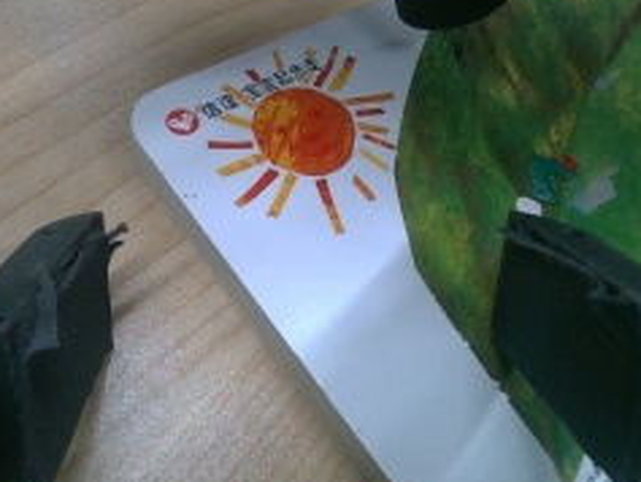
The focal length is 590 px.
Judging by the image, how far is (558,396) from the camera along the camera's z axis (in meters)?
0.08

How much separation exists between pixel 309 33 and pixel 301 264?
0.07m

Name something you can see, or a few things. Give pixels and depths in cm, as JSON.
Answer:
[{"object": "picture book", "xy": [423, 247], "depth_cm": 11.7}]

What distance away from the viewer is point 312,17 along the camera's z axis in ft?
0.52

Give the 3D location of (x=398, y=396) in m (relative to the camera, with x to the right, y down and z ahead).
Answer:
(0.013, 0.026, 0.102)

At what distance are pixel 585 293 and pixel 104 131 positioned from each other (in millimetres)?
97

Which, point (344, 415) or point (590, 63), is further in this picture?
point (590, 63)

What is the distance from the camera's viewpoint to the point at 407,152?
12.9 centimetres

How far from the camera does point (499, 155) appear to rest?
0.13 meters

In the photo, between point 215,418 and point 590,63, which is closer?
point 215,418

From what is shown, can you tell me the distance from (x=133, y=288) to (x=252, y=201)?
1.11 inches

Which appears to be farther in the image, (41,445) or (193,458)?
(193,458)

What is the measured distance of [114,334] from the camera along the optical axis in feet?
0.34

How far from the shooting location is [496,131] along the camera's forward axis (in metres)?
0.14

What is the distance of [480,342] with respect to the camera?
0.365ft

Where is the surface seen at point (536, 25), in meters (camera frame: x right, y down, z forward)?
(0.054, -0.055, 0.156)

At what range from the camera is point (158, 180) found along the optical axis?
0.11 m

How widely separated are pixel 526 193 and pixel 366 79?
0.142 ft
